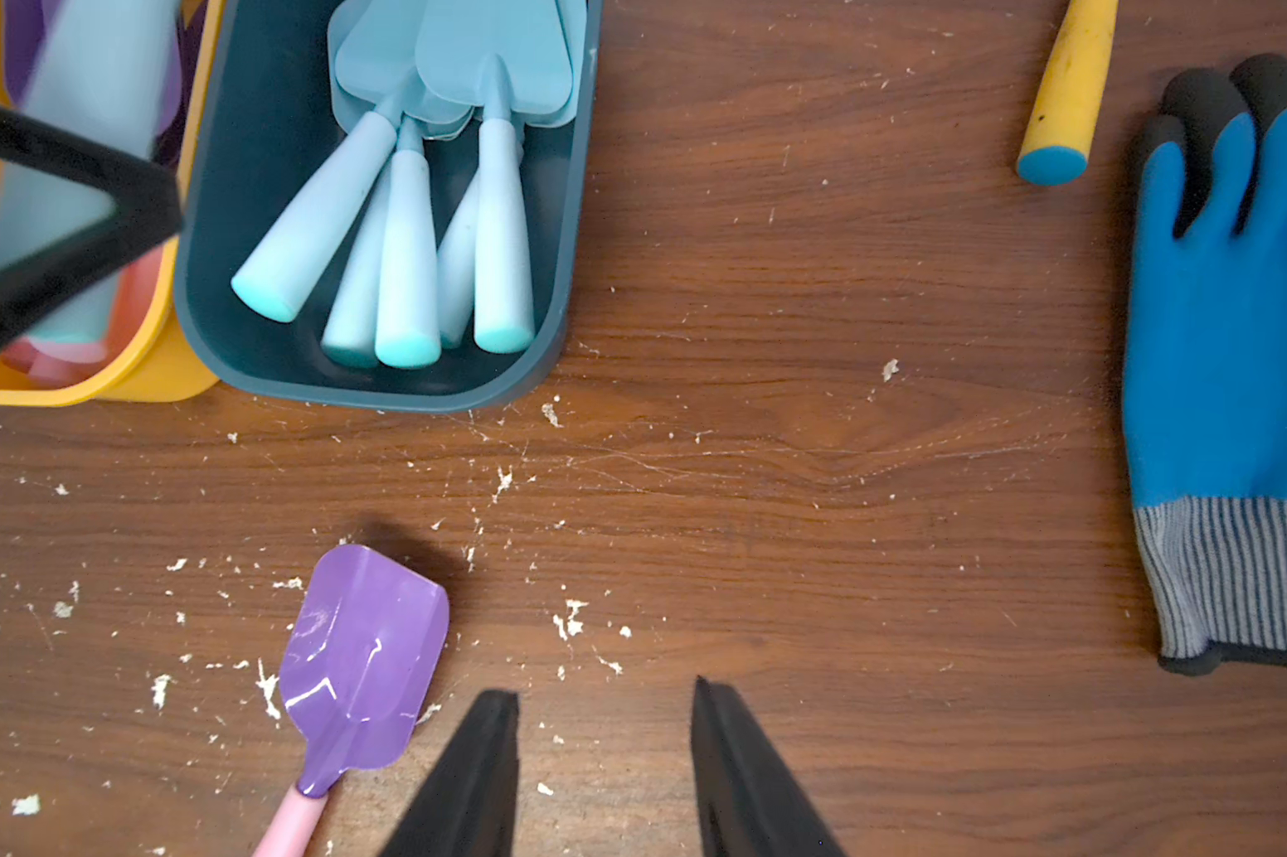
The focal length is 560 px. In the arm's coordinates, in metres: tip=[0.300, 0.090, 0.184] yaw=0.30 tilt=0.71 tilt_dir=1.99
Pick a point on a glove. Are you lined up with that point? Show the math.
Glove: pixel (1242, 282)
Spot straight below the gripper: (630, 617)
Offset right in the image: about 0.263 m
Offset up in the image: about 0.133 m
Image right, in the arm's axes = (cos(yaw), sin(yaw)) = (cos(0.30), sin(0.30)) = (0.955, 0.296)
Image up, in the arm's axes = (-sin(yaw), cos(yaw)) = (-0.296, 0.955)
Move = offset right * image right + offset up * image up = 0.263 * (0.955, 0.296) + 0.133 * (-0.296, 0.955) = (0.212, 0.205) m
Goal = tip + move = (0.300, 0.090) + (0.212, 0.205) = (0.512, 0.295) m
Distance to move = sqrt(0.212^2 + 0.205^2) = 0.295 m
Lined up (within 0.02 m)? 0.295 >= 0.02, so no
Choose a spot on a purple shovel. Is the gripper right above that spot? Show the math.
Purple shovel: pixel (363, 651)
Spot straight below the gripper: (630, 617)
Offset right in the image: about -0.115 m
Offset up in the image: about -0.014 m
Image right, in the arm's axes = (cos(yaw), sin(yaw)) = (cos(0.30), sin(0.30)) = (0.955, 0.296)
Image up, in the arm's axes = (-sin(yaw), cos(yaw)) = (-0.296, 0.955)
Move = offset right * image right + offset up * image up = -0.115 * (0.955, 0.296) + (-0.014) * (-0.296, 0.955) = (-0.106, -0.047) m
Goal = tip + move = (0.300, 0.090) + (-0.106, -0.047) = (0.194, 0.043) m
Distance to move = sqrt((-0.106)^2 + (-0.047)^2) = 0.116 m
Lined up (within 0.02 m)? 0.116 >= 0.02, so no
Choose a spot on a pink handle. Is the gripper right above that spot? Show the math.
Pink handle: pixel (303, 813)
Spot straight below the gripper: (630, 617)
Offset right in the image: about -0.144 m
Offset up in the image: about -0.078 m
Image right, in the arm's axes = (cos(yaw), sin(yaw)) = (cos(0.30), sin(0.30)) = (0.955, 0.296)
Image up, in the arm's axes = (-sin(yaw), cos(yaw)) = (-0.296, 0.955)
Move = offset right * image right + offset up * image up = -0.144 * (0.955, 0.296) + (-0.078) * (-0.296, 0.955) = (-0.114, -0.117) m
Goal = tip + move = (0.300, 0.090) + (-0.114, -0.117) = (0.186, -0.027) m
Distance to move = sqrt((-0.114)^2 + (-0.117)^2) = 0.163 m
Lined up (within 0.02 m)? 0.163 >= 0.02, so no
